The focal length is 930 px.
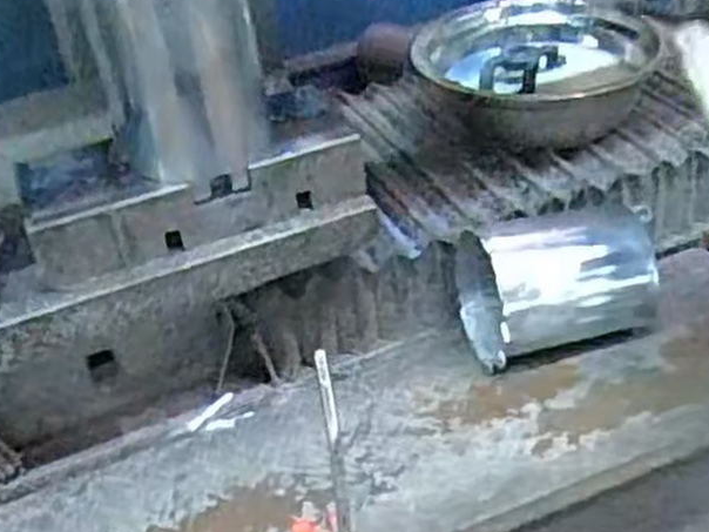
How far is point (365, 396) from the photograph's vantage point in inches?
24.68

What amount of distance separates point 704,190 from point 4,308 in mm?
519

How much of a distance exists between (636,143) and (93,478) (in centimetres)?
46.1

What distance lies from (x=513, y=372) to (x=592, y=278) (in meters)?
0.083

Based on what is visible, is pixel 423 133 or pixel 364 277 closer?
pixel 364 277

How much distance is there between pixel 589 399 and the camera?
59.0cm

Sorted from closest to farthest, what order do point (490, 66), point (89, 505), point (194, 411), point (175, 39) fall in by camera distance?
1. point (175, 39)
2. point (89, 505)
3. point (194, 411)
4. point (490, 66)

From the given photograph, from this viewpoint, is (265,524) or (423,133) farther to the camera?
(423,133)

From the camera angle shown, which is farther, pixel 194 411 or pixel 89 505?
pixel 194 411

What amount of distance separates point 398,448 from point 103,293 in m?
0.201

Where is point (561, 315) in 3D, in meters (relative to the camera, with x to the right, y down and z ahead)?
(0.135, 0.032, 0.601)

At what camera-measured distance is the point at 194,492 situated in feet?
1.870

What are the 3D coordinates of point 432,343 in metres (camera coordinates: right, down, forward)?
(0.056, 0.056, 0.667)

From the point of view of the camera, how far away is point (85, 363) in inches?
23.99

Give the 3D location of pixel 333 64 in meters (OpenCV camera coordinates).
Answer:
(-0.027, -0.267, 1.234)

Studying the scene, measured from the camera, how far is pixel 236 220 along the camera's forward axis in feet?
1.770

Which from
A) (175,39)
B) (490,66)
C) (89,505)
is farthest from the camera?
(490,66)

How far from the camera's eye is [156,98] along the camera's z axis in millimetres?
513

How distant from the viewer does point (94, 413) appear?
0.625 meters

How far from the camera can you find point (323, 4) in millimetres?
1264

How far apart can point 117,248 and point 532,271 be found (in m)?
0.254

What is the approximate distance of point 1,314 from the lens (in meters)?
0.515

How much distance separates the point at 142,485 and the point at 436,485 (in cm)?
18.6
